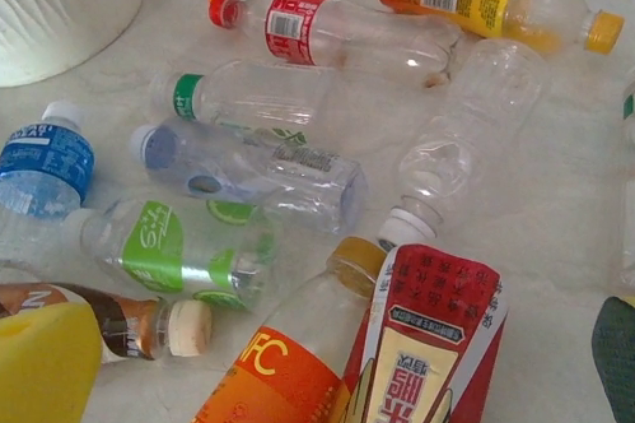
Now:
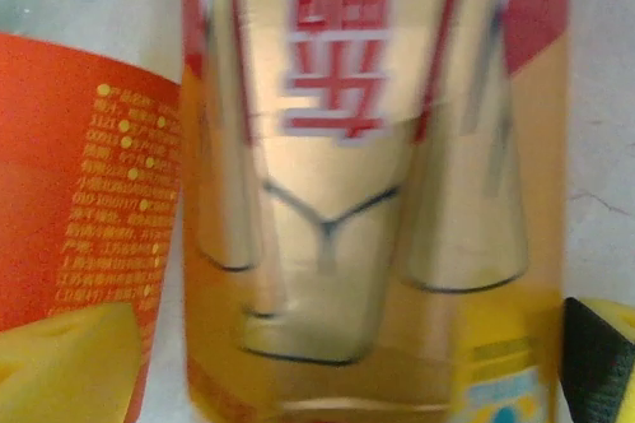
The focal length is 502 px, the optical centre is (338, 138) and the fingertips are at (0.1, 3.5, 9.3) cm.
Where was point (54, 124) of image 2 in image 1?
[309, 394]
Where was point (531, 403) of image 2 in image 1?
out of view
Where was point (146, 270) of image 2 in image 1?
out of view
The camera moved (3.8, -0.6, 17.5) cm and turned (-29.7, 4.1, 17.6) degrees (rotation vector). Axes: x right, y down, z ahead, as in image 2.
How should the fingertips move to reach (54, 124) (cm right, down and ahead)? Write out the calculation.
Match in image 1: (309, 394)
Lens distortion: small
Without the rotation = (309, 394) rotated by (29.7, -4.1, -17.6) degrees = (311, 121)
Disparity in x = 311 - 54 = 257 px
Pixels from centre = 311 - 338 = -27 px
Depth = (focal length * move right - pixels from centre * move ahead) / disparity = (502 * 3.8 - (-27) * 17.5) / 257 = (1907.6 - (-472.5)) / 257 = 2380.1 / 257 = 9.3 cm
Right of the camera = (x - centre x) * depth / focal length = (54 - 338) * 9.3 / 502 = -5.3 cm
Down from the camera = (y - centre y) * depth / focal length = (124 - 138) * 9.3 / 502 = -0.3 cm
From the fingertips = (right, down, depth) - fingertips = (-5.3, -0.3, 9.3) - (0.1, 3.5, 9.3) = (-5.4, -3.8, 0.0) cm
Between the fingers? no
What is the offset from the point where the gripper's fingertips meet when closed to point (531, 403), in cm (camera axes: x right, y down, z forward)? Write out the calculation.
Match in image 1: out of view, so can't triangulate
Depth by eye: about 7.4 cm
Right of the camera = (x - centre x) * depth / focal length = (531 - 338) * 7.4 / 502 = 2.8 cm
Down from the camera = (y - centre y) * depth / focal length = (403 - 138) * 7.4 / 502 = 3.9 cm
From the fingertips = (right, down, depth) - fingertips = (2.8, 3.9, 7.4) - (0.1, 3.5, 9.3) = (2.7, 0.4, -1.9) cm
Between the fingers? maybe
